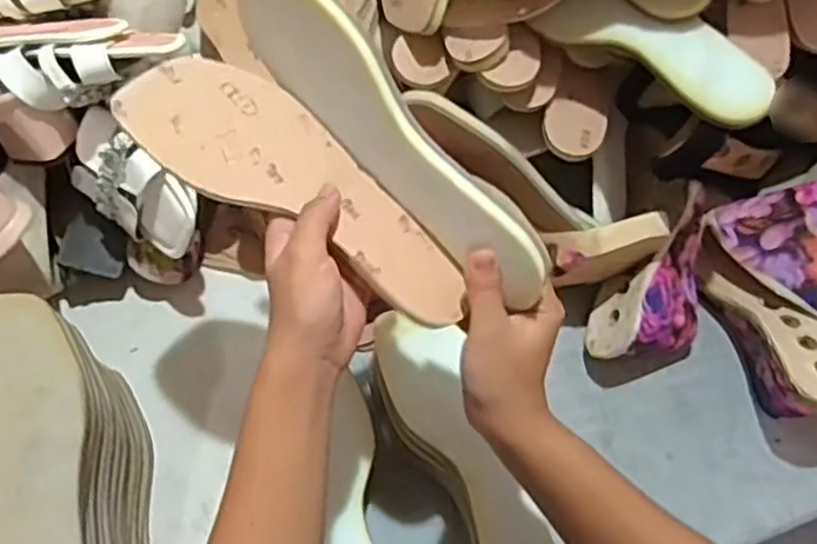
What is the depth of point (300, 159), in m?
0.422
